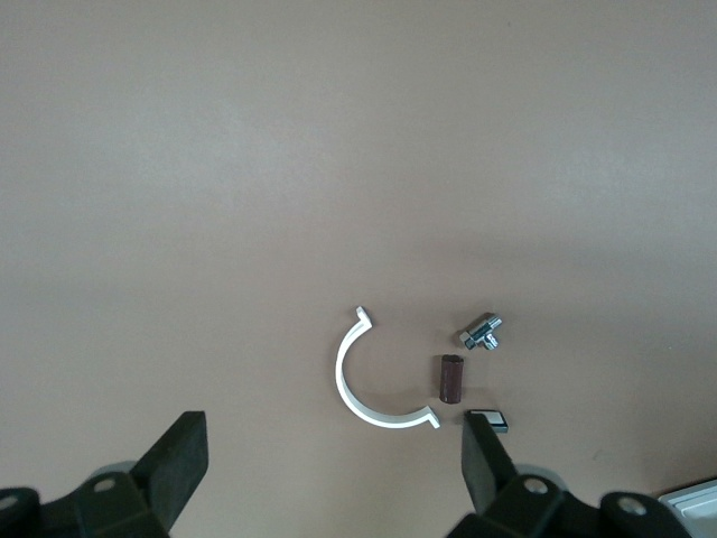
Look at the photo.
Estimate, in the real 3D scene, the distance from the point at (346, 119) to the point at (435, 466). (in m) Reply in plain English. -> Somewhere around 0.503 meters.
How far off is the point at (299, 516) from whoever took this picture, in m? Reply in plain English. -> Somewhere near 0.652 meters.
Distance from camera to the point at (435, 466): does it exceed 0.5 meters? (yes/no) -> yes
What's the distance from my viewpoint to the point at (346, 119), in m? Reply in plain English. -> About 0.551 meters.
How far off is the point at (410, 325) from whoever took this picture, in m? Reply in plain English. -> Estimated at 0.598 meters.
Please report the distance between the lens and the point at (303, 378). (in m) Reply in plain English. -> I'd estimate 0.613 meters.
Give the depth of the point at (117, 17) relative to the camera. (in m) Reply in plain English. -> It's about 0.532 meters away.
